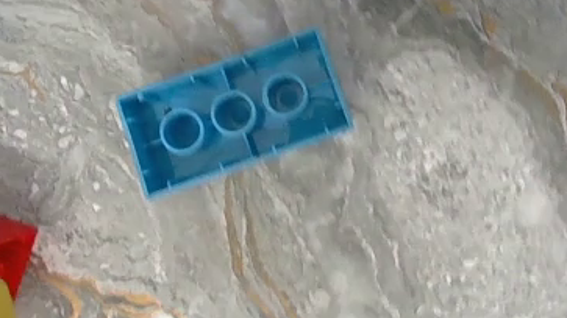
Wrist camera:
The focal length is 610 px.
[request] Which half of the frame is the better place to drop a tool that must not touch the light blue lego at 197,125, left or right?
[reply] right
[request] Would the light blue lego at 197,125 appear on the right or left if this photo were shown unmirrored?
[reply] left
